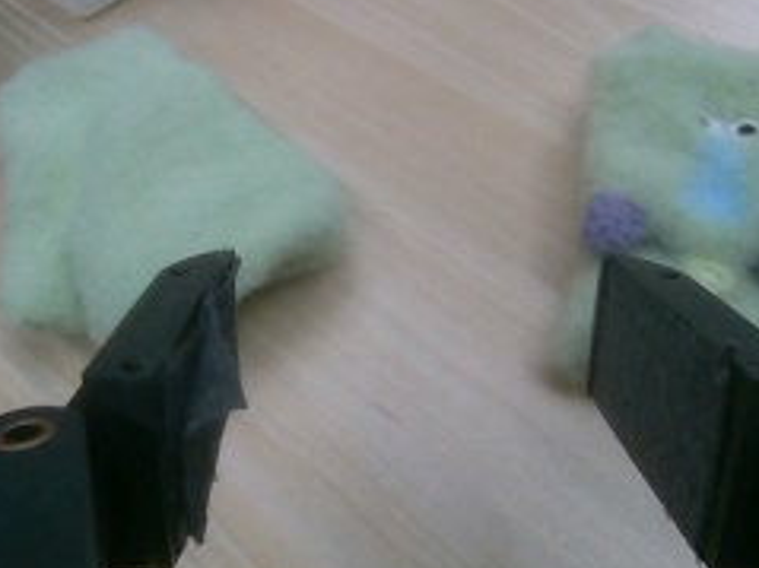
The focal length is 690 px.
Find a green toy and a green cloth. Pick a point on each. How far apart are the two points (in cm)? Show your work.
Green toy: pixel (738, 191), depth ≈ 16.0 cm
Green cloth: pixel (154, 179), depth ≈ 16.8 cm
Offset across the image ≈ 13.8 cm
Depth offset = 16.8 - 16.0 = 0.8 cm
Distance = √(offset across the image² + depth offset²) = √(13.8² + 0.8²) = 13.8 cm
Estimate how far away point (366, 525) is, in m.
0.146
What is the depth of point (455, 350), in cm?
16.7
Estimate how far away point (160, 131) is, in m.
0.178
